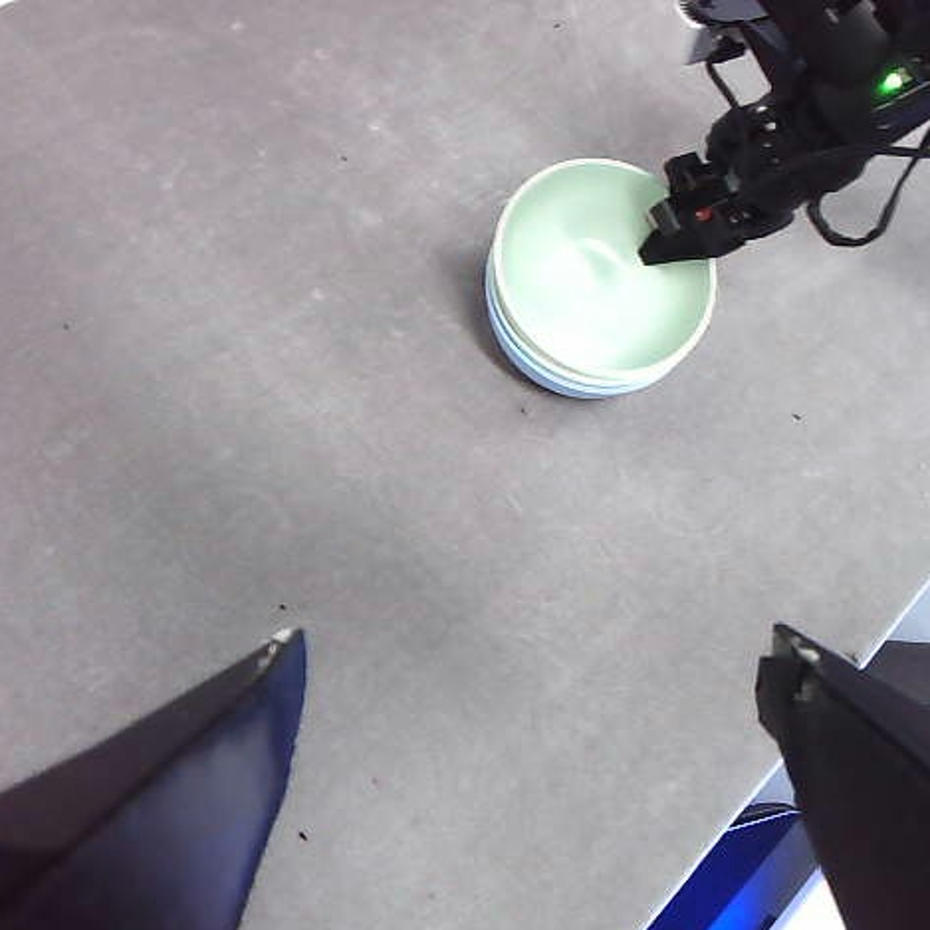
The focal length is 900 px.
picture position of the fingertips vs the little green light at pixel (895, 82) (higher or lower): lower
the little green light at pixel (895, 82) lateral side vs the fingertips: right
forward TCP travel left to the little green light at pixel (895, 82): 13.5in
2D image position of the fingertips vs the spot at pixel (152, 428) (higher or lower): lower
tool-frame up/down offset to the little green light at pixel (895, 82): 3.8in up
